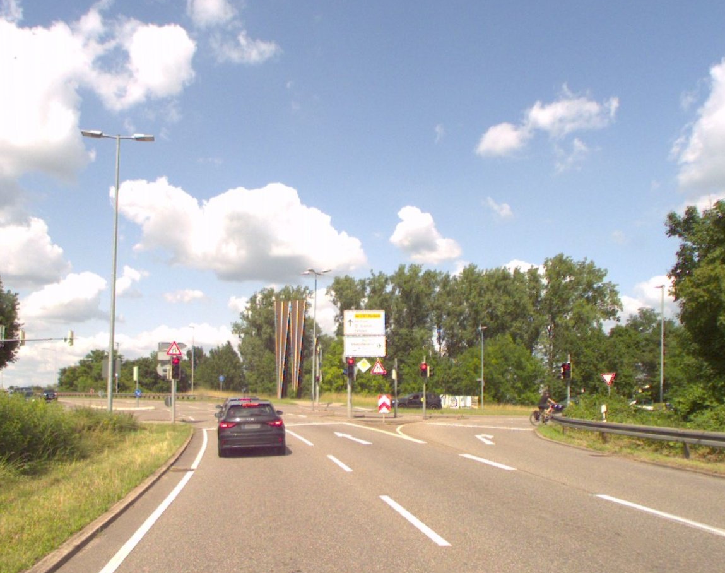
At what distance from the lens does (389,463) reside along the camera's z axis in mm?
12986

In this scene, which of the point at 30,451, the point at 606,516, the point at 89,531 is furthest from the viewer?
the point at 30,451

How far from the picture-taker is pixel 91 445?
12.6 m

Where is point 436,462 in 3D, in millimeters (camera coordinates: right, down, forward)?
(1560, 3843, 13417)

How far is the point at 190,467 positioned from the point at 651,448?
11789mm

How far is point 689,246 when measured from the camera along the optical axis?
3521 centimetres

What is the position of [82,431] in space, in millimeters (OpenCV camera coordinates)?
(-6528, 3264, 13099)

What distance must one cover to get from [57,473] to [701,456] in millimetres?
13812

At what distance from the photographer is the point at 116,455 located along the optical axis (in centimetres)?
1259

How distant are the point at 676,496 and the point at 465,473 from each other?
3428 mm

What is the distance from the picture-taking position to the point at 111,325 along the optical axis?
63.7 feet

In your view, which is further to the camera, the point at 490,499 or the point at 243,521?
the point at 490,499

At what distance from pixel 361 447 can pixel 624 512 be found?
9.35 meters

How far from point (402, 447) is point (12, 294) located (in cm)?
5698

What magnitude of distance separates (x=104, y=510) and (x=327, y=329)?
2660 centimetres

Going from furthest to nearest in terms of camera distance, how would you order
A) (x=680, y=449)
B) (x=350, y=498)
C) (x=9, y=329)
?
1. (x=9, y=329)
2. (x=680, y=449)
3. (x=350, y=498)

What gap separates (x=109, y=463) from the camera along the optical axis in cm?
1123

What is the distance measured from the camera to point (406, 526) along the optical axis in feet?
22.1

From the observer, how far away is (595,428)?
18.9 metres

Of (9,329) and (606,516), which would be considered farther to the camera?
(9,329)

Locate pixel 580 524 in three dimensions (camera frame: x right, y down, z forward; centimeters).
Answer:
(248, 273, 715)

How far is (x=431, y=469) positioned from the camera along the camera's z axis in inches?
471

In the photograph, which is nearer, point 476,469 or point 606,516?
point 606,516
